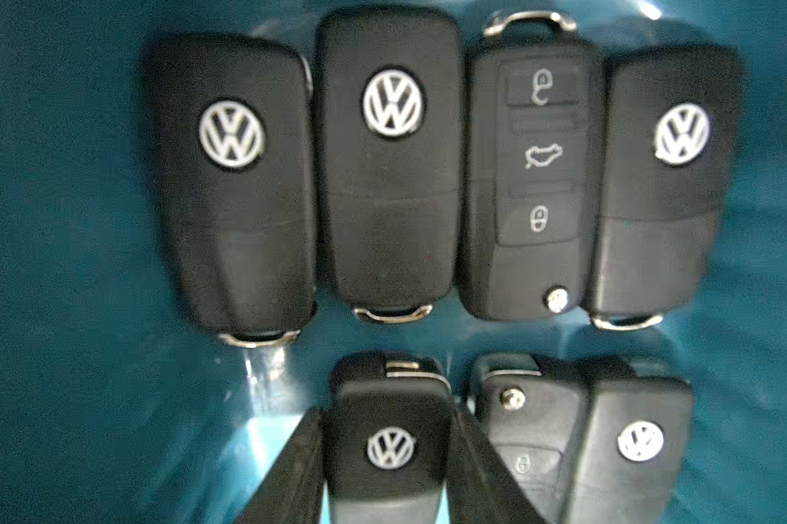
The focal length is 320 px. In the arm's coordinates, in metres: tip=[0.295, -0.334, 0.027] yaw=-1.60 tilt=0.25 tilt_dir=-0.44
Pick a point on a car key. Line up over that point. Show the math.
Car key: at (391, 487)
Where the gripper would land: (380, 424)
Offset right in the image ≈ 0.001 m
Offset up in the image ≈ -0.009 m
Image right, in the arm's axes = (cos(yaw), sin(yaw)) = (cos(-1.60), sin(-1.60)) = (-0.029, -1.000)
Image up, in the arm's axes = (-sin(yaw), cos(yaw)) = (1.000, -0.029)
Move = offset right * image right + offset up * image up = 0.001 * (-0.029, -1.000) + (-0.009) * (1.000, -0.029) = (-0.009, -0.001) m
New position = tip + move = (0.295, -0.334) + (-0.009, -0.001) = (0.286, -0.335) m
Length of the move = sqrt((-0.009)^2 + (-0.001)^2) = 0.009 m
Lined up already (within 0.02 m)? 0.009 < 0.02, so yes
